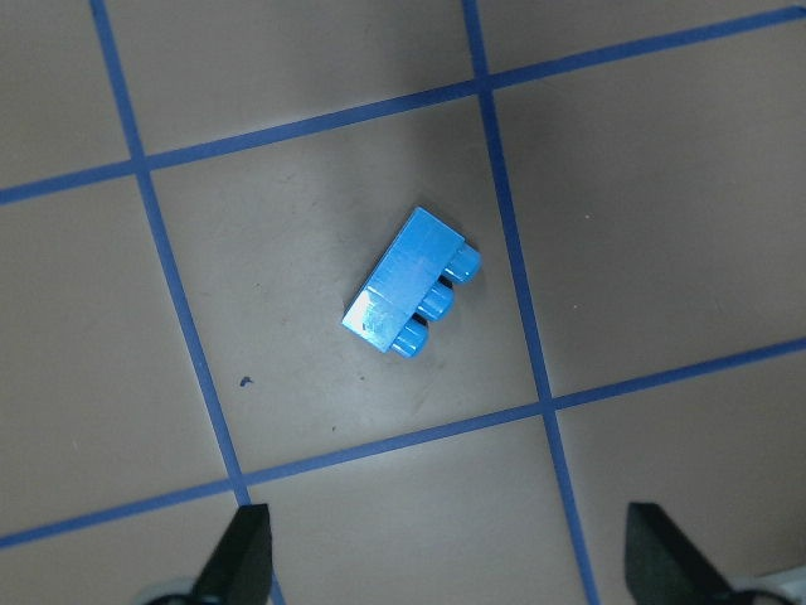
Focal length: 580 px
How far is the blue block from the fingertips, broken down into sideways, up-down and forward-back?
Left by 0.015 metres, up by 0.042 metres, forward by 0.230 metres.
